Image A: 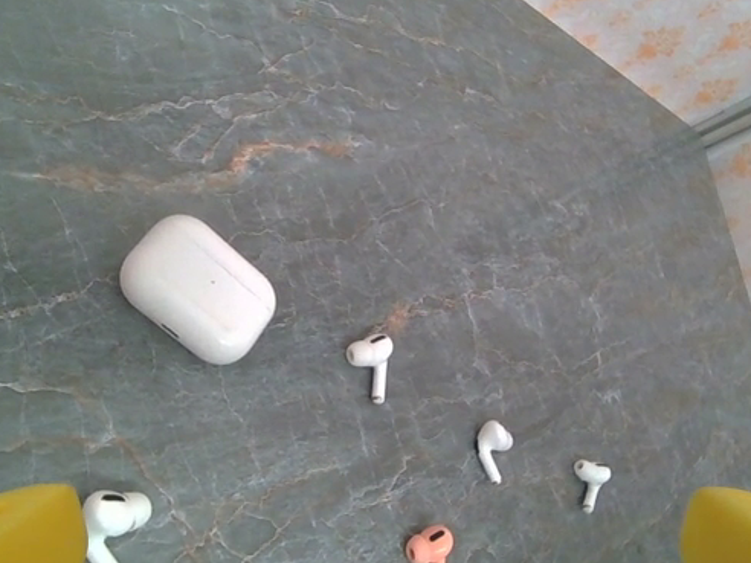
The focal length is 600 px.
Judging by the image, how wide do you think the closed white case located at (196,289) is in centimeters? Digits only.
5.8
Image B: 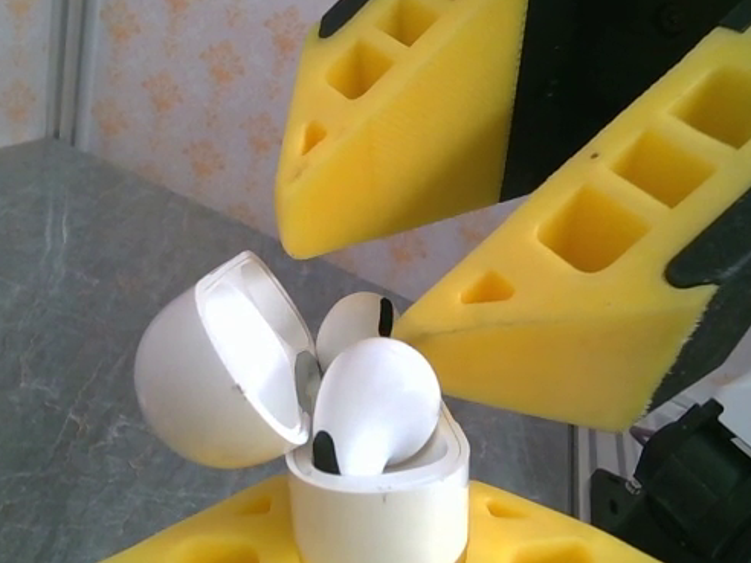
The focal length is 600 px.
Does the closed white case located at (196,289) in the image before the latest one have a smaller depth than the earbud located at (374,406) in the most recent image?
no
